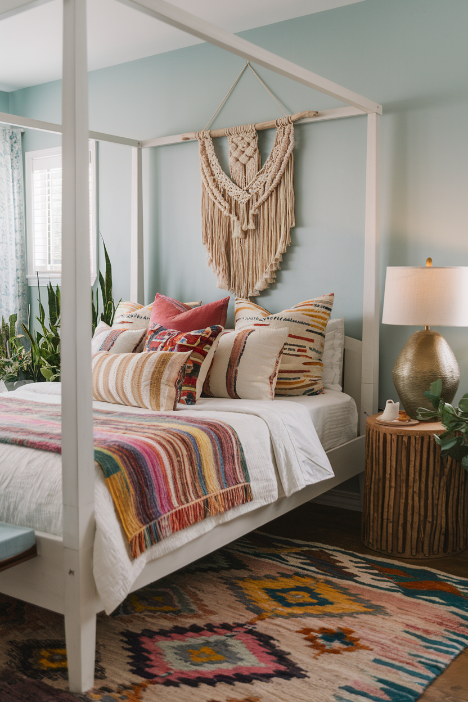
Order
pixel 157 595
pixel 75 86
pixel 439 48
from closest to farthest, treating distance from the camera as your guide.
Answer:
pixel 75 86, pixel 157 595, pixel 439 48

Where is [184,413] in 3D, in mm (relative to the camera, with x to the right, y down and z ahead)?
(-202, 255, 2613)

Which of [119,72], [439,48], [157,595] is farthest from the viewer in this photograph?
[119,72]

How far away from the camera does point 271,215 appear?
144 inches

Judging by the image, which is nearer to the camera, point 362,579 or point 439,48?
point 362,579

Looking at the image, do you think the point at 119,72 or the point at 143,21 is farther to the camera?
the point at 119,72

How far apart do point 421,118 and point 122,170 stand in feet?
6.87

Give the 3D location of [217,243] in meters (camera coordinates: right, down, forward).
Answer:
(-0.10, -0.65, 3.88)

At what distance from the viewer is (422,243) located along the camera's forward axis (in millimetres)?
3242

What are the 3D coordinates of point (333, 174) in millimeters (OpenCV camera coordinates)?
(550, -974, 3504)

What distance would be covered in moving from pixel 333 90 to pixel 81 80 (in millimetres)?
1541

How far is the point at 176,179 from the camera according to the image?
163 inches

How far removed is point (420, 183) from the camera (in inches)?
127

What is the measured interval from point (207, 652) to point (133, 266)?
2753mm

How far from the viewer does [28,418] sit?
8.02ft

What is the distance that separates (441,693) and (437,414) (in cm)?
124

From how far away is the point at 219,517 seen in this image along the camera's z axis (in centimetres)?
221

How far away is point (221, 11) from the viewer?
3492 mm

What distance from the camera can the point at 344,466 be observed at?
123 inches

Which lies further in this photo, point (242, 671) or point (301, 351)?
point (301, 351)

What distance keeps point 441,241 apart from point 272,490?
5.15 feet

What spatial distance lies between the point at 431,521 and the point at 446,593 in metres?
0.37

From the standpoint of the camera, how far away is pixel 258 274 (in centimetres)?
374
